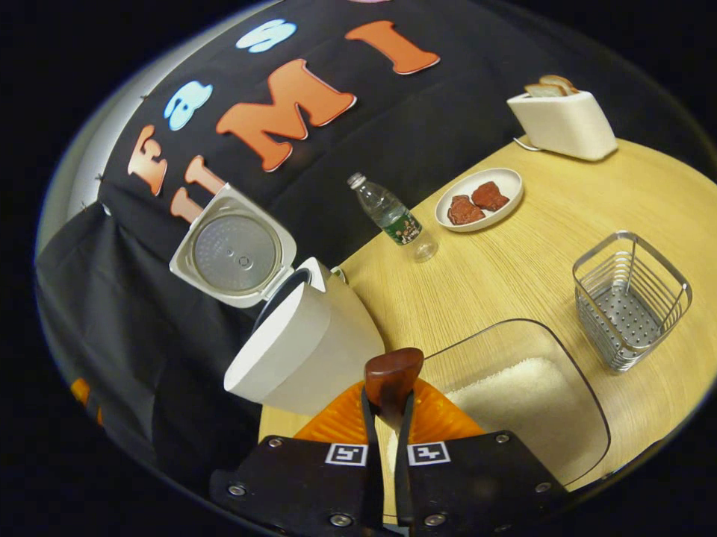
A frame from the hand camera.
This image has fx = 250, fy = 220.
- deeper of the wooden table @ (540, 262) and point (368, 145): point (368, 145)
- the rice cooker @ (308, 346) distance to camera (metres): 0.24
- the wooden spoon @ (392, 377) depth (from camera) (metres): 0.10
